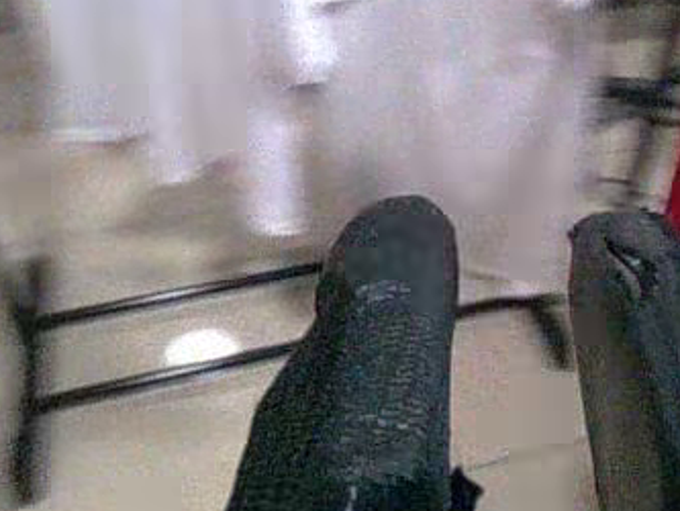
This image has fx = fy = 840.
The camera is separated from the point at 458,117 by 0.971m.
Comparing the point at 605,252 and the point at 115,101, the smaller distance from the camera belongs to the point at 605,252.
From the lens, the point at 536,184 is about 0.968m away.
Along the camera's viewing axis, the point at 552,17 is 0.805m out.
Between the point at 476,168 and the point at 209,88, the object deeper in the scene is the point at 476,168.
